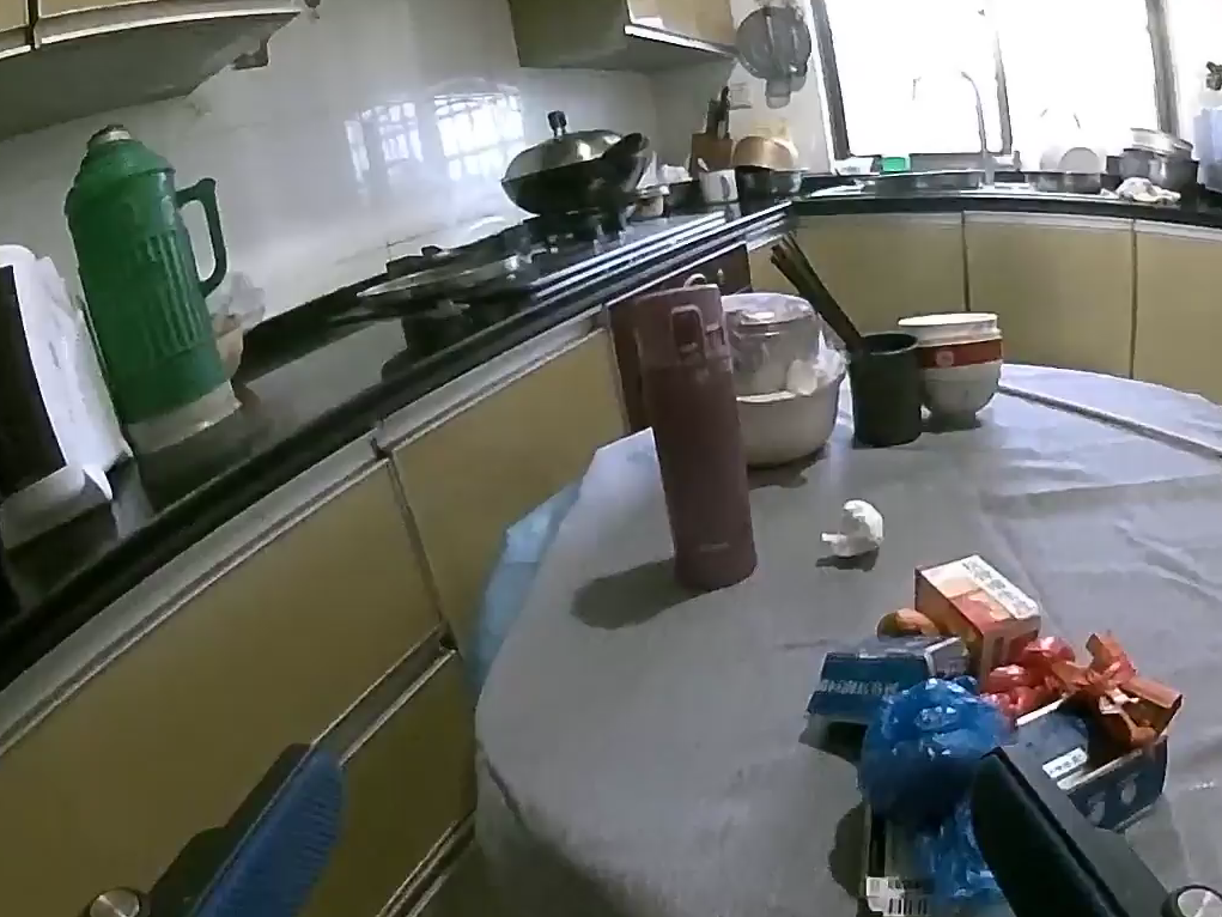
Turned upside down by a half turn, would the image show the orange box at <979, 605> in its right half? no
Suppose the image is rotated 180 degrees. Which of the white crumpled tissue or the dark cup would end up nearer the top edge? the white crumpled tissue
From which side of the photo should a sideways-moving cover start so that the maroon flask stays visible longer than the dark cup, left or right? right
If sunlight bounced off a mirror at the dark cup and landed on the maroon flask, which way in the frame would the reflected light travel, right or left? left
